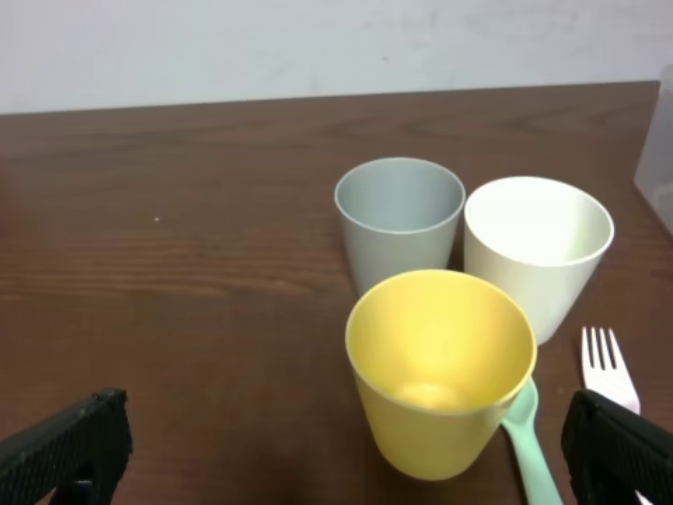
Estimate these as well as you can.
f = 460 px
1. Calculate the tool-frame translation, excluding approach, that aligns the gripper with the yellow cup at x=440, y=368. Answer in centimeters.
5.6 centimeters to the right / 9.4 centimeters down
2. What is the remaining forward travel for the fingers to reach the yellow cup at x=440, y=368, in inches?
approximately 4.9 inches
